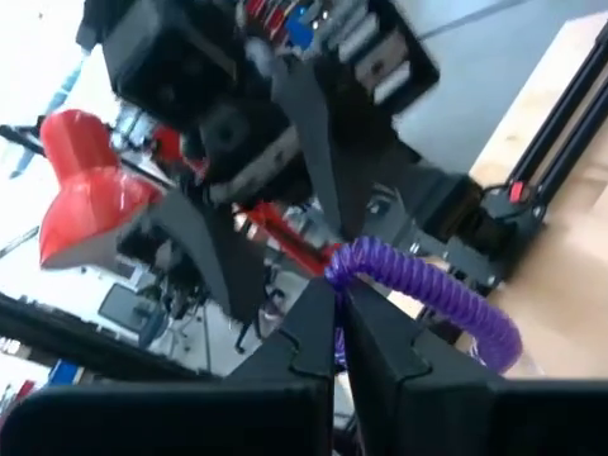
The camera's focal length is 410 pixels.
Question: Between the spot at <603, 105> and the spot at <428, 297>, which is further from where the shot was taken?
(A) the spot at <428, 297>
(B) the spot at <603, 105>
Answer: B

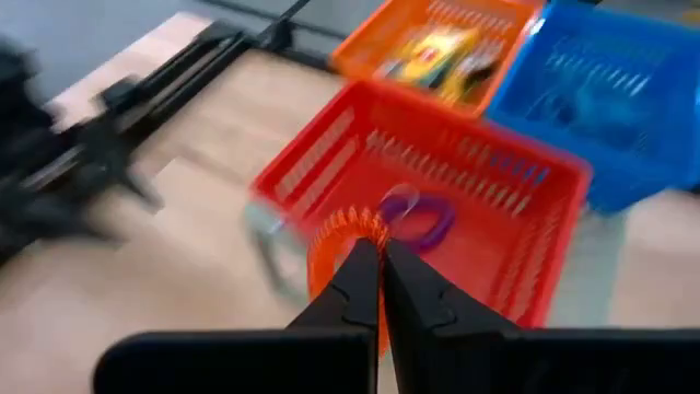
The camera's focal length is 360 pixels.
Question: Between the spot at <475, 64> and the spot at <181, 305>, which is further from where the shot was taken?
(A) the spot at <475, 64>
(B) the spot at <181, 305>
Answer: B

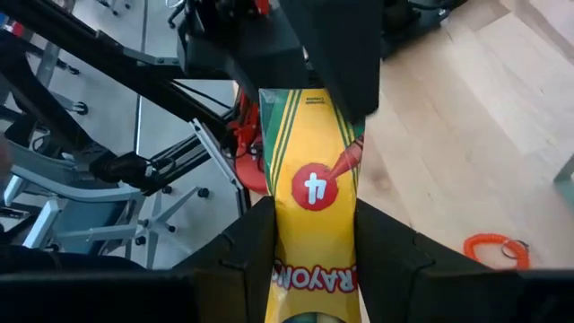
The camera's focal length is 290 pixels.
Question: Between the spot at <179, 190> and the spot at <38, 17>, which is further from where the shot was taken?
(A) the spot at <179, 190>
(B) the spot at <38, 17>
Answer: A

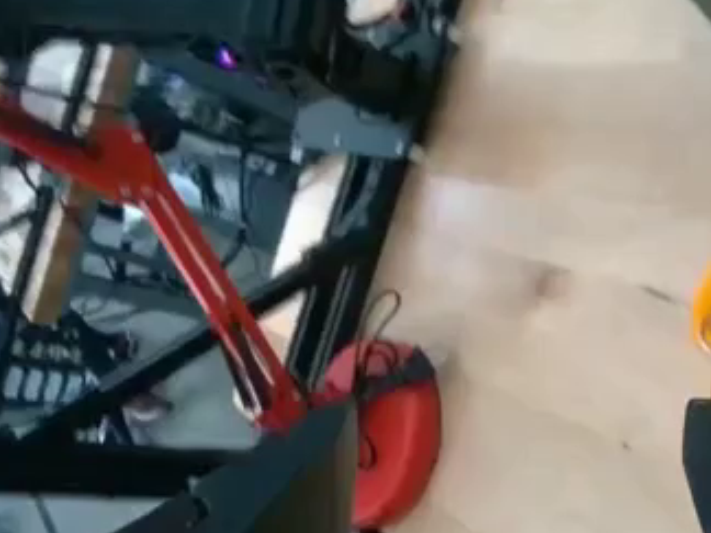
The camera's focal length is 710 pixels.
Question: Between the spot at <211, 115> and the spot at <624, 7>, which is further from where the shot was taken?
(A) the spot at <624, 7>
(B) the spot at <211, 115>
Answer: B

